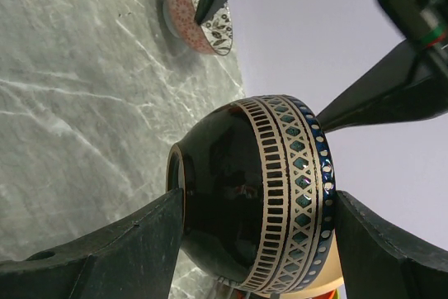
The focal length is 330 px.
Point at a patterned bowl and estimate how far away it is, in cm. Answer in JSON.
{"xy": [251, 166], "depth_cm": 13.8}
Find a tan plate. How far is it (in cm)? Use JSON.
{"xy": [330, 278], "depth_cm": 37.4}
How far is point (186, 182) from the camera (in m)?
0.148
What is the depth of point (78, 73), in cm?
26.0
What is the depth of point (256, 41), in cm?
63.8
